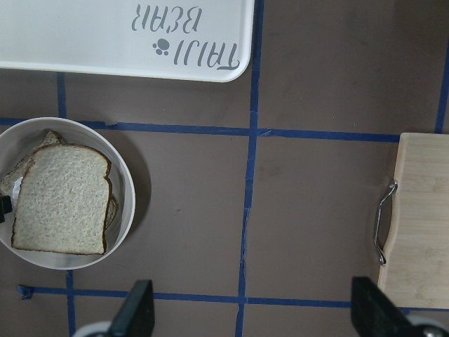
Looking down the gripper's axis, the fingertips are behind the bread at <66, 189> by 9.3 in.
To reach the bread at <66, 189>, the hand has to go left.
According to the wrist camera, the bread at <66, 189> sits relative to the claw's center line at 0.4 in up.
